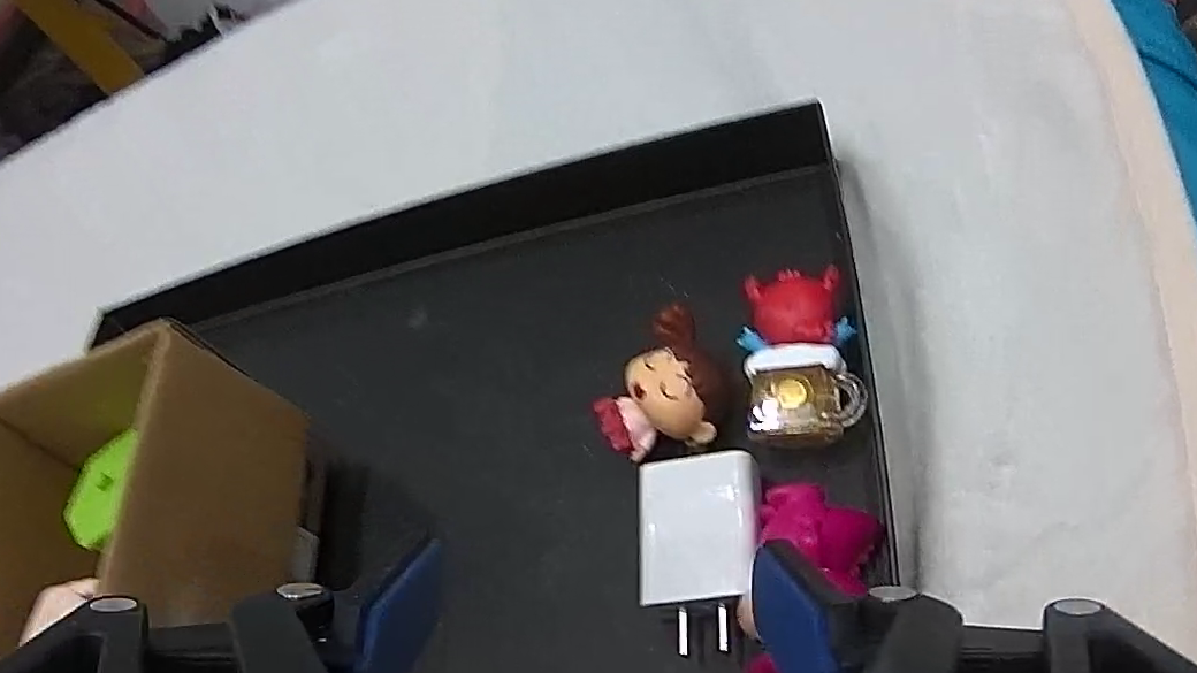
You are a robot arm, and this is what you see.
how wide would u say the gold mug is
A rough figure will do. Answer in a sentence.
To grasp the gold mug, the gripper must open about 36 mm.
What's the camera depth reading for the cardboard box @ (223,489)? A rough figure will do. Answer in a sentence.
The camera sees the cardboard box @ (223,489) at a depth of 267 mm.
Let me check the distance from the cardboard box @ (223,489) to the gold mug @ (805,395). A rough figure will do. Answer in a sentence.
A straight line from the cardboard box @ (223,489) to the gold mug @ (805,395) would be 192 mm long.
